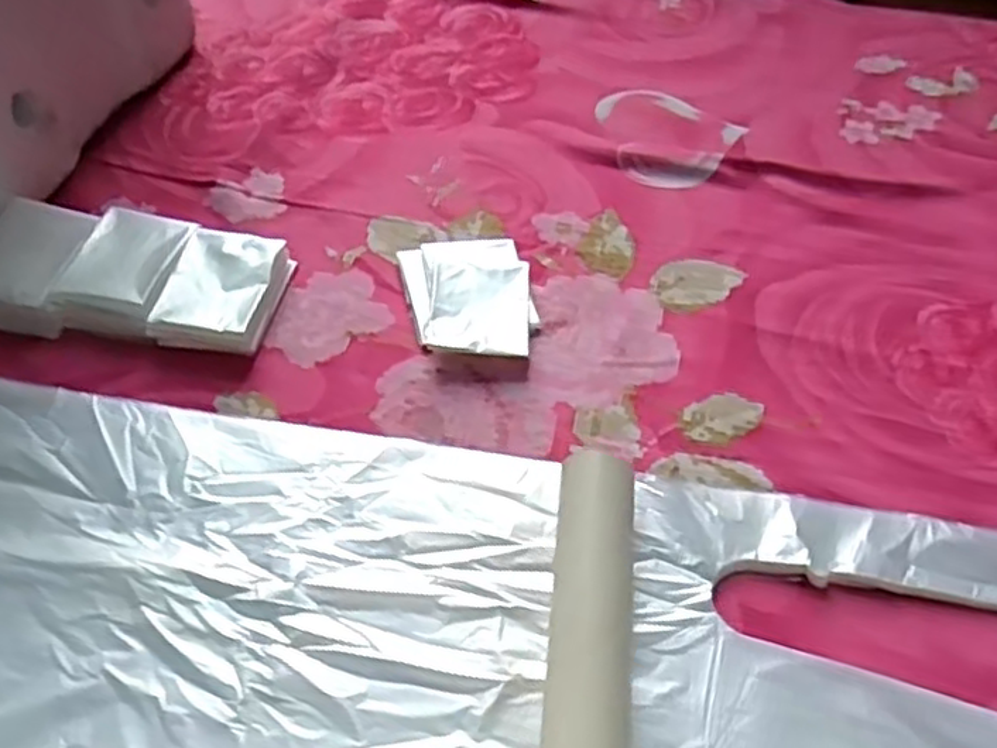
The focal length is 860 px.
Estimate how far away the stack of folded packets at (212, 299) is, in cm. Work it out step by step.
Opposite edges: (250, 234), (196, 350)
Physical size ≈ 8.4 cm
Apparent size = √((250 − 196)² + (350 − 234)²) = 128 px
Depth = focal length × physical size / apparent size = 860 × 8.4 / 128 = 56.4 cm
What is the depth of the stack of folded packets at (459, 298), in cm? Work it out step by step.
Opposite edges: (406, 297), (531, 297)
Physical size ≈ 8.4 cm
Apparent size = 531 − 406 = 125 px
Depth = focal length × physical size / apparent size = 860 × 8.4 / 125 = 57.8 cm
